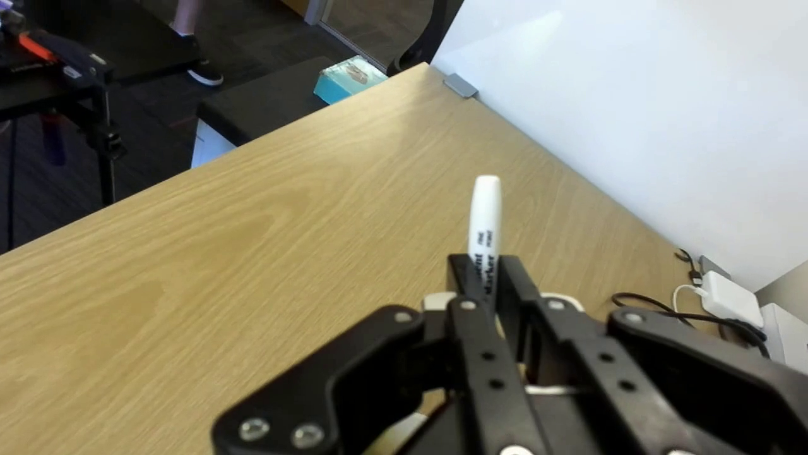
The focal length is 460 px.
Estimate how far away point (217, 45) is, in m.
1.989
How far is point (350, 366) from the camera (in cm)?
10.0
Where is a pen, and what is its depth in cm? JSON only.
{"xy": [485, 218], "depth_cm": 16.2}
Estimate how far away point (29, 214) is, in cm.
116.4
